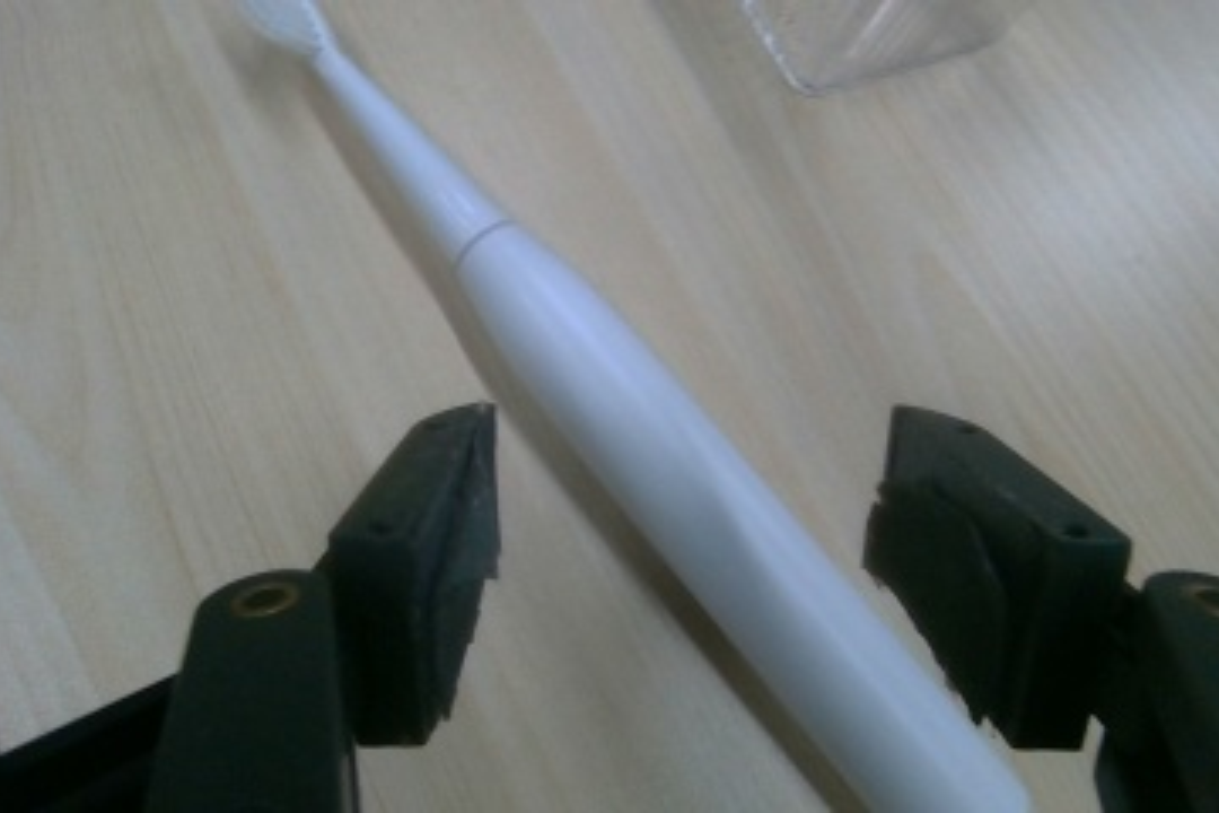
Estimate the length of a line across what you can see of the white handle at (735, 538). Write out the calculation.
Actual span ≈ 2.4 cm
Opposite edges: (686, 581), (779, 502)
Span in the image = √((779 − 686)² + (581 − 502)²) = 122 px
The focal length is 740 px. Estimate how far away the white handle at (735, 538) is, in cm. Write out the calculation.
Distance from the camera = focal length × actual span ÷ span in the image = 740 × 2.4 ÷ 122 = 14.6 cm
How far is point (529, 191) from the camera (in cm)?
17.4
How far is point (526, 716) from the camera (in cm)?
14.3
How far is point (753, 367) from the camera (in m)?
0.17
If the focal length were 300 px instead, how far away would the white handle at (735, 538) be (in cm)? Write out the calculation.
Distance from the camera = focal length × actual span ÷ span in the image = 300 × 2.4 ÷ 122 = 5.9 cm
